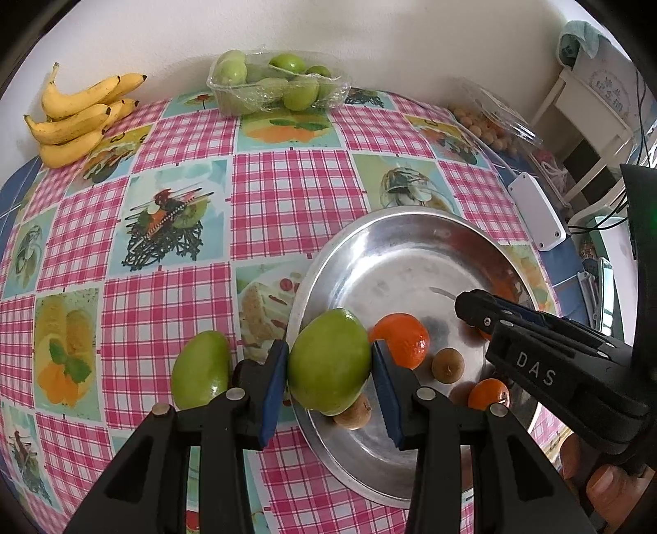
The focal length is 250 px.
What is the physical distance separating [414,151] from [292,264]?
8.62 inches

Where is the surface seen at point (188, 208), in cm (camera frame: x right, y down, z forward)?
(-12.3, -6.5, 19.2)

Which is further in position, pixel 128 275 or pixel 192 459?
pixel 128 275

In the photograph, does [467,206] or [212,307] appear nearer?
[212,307]

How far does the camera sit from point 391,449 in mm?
146

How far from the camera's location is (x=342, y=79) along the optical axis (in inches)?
9.63

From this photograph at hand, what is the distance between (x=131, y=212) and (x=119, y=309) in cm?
9.5

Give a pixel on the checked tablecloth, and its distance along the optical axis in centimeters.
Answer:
(164, 296), 16.1 centimeters

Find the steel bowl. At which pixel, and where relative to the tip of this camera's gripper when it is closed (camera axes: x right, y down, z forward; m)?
[411, 230], offset (0.069, -0.078, 0.067)

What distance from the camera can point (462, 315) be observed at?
0.490ft

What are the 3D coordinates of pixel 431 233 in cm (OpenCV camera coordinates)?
(9.0, -4.2, 20.3)

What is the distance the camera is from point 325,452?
11.4 cm

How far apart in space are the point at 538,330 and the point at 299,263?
16.3 cm

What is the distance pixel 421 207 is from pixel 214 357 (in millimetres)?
188

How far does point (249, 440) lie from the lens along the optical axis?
61 millimetres

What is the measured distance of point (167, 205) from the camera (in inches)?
7.47

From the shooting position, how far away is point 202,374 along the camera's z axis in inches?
4.81

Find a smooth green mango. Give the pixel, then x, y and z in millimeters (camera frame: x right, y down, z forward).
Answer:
[329, 362], at (1, 33, 101)

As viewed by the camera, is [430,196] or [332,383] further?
[430,196]

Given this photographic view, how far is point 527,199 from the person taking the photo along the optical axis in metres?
0.265
